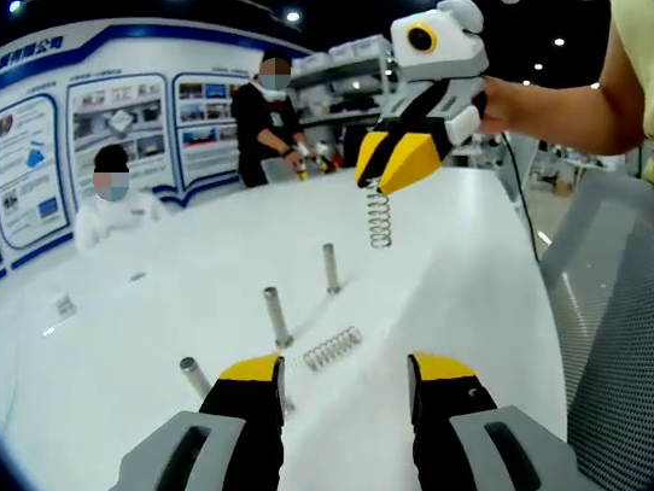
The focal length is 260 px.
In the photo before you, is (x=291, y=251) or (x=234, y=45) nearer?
(x=291, y=251)

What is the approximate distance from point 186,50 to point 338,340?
8.893ft

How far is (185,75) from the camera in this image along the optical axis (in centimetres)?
170.1

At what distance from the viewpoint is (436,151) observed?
0.152m

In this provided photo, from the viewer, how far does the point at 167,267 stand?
1.372 feet

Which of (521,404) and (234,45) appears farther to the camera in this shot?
(234,45)

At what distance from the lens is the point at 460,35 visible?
0.128 metres

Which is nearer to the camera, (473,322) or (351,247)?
(473,322)

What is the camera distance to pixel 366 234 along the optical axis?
1.534 feet

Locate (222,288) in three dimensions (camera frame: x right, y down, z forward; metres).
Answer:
(-0.144, 0.060, 0.329)

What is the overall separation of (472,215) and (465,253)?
215mm

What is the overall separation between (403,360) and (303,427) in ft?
0.314

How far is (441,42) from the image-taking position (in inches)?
5.48

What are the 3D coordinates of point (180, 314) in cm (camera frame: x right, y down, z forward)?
(-18.4, 8.7, 27.4)

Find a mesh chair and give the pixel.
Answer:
(625,339)

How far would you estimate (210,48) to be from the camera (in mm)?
1791

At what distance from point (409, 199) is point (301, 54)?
3.317 meters

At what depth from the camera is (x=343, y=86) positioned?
10.292ft
